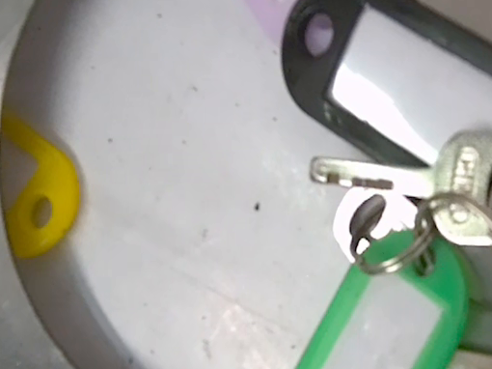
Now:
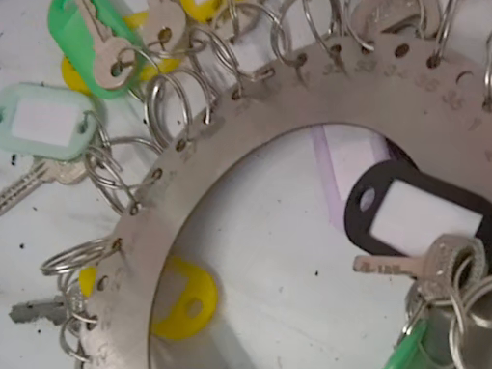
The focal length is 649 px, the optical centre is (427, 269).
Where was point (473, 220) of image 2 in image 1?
out of view
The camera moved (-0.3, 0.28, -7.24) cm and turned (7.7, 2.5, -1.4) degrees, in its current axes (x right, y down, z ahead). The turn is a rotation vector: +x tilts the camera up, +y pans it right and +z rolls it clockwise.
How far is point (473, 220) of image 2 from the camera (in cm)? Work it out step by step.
Match in image 1: out of view, so can't triangulate
Depth by eye ≈ 15.0 cm
